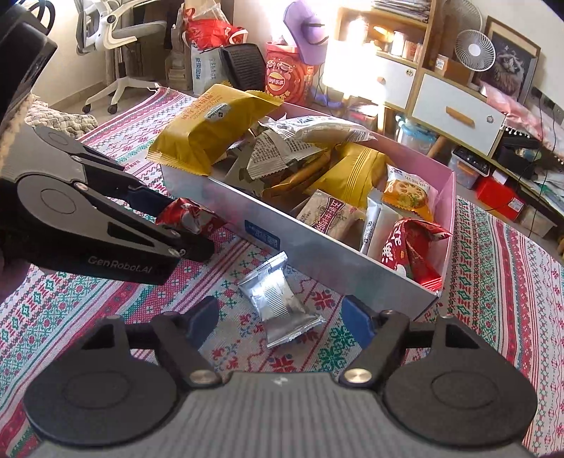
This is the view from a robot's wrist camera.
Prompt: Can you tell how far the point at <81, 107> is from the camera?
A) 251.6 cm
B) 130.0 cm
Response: B)

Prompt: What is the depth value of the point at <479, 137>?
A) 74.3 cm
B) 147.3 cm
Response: A)

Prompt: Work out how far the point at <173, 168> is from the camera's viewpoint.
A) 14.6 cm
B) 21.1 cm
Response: B)

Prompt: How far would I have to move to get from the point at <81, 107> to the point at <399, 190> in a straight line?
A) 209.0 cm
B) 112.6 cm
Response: A)

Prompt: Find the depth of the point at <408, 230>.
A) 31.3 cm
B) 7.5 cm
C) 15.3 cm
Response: C)

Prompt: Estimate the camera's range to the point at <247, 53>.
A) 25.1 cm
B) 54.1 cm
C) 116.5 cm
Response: C)

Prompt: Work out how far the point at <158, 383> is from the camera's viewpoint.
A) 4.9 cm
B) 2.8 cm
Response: A)

